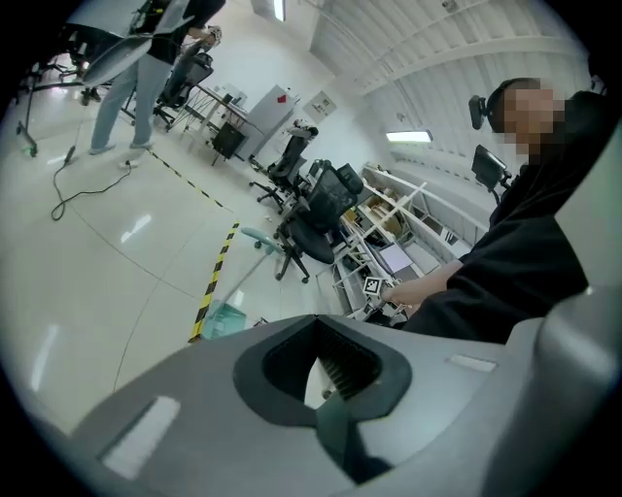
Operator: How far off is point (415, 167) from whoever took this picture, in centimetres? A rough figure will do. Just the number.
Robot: 301
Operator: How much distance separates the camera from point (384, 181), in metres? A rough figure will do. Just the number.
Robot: 3.02
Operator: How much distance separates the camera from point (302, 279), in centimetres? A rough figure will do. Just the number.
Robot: 162
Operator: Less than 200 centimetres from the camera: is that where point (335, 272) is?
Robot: No.
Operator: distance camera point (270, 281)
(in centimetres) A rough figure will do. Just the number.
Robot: 122
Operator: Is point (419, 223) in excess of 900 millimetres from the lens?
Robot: Yes.
